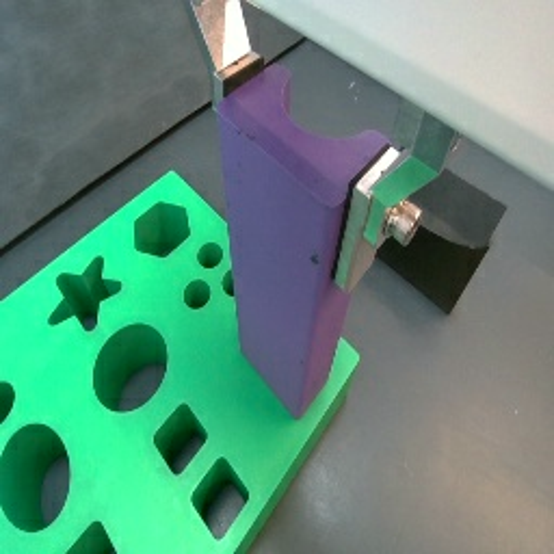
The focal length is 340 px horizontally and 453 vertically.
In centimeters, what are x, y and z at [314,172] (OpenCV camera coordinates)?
(1.5, -2.7, 11.5)

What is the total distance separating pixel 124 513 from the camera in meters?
0.20

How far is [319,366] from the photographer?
0.20m

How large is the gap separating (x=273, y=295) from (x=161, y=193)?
208 mm

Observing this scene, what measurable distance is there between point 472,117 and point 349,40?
0.03 meters

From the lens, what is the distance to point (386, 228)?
11.1 centimetres

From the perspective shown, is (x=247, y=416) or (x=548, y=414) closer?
(x=247, y=416)

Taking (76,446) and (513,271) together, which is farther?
(513,271)

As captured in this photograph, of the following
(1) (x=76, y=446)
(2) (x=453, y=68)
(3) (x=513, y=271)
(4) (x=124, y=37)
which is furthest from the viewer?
(4) (x=124, y=37)

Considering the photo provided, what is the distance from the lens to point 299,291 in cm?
14.5

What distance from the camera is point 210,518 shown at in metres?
0.24

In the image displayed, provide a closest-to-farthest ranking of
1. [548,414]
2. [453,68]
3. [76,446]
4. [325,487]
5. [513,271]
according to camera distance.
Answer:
[453,68], [76,446], [325,487], [548,414], [513,271]

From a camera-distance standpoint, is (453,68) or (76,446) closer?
(453,68)

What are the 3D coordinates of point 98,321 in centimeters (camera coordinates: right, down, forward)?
(-13.3, 2.4, 26.1)

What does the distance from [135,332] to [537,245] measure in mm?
416

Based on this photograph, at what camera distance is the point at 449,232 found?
36.7 cm

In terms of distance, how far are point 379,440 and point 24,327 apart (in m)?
0.29

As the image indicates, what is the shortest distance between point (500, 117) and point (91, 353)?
263mm

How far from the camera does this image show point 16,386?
9.31 inches

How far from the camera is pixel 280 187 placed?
122mm

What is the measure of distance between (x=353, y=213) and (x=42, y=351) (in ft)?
0.81

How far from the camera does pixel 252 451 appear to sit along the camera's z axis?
219 millimetres

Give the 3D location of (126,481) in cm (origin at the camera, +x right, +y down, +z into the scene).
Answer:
(-8.9, 9.4, 20.9)
